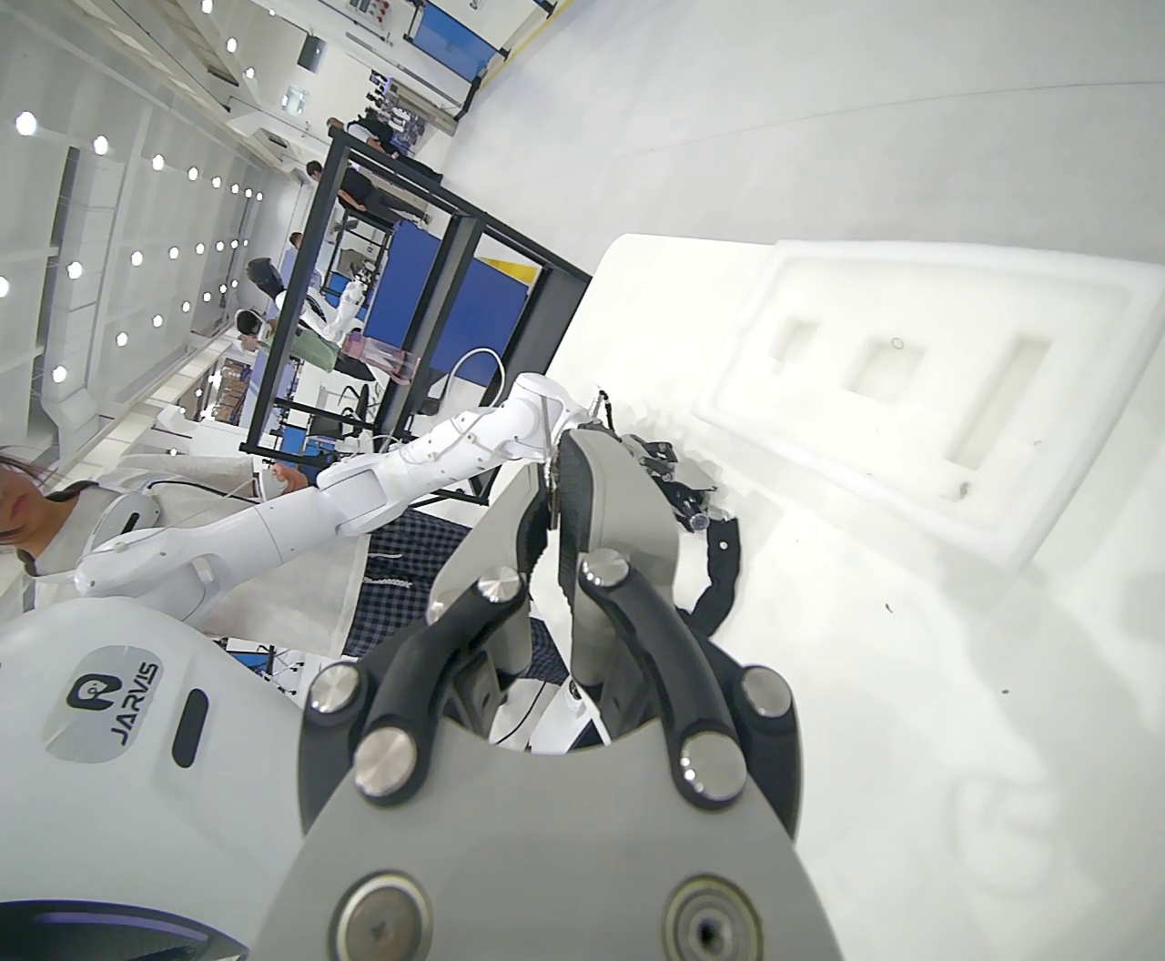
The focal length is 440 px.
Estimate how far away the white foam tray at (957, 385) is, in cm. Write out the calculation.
True size ≈ 20.3 cm
Edge pixels: (863, 495), (987, 247)
Size in the image = √((987 - 863)² + (495 - 247)²) = 277 px
Distance = focal length · true size / size in the image = 440 · 20.3 / 277 = 32.2 cm
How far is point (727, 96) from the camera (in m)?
1.55
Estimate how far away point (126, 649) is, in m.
0.33
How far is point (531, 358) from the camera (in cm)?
137.0
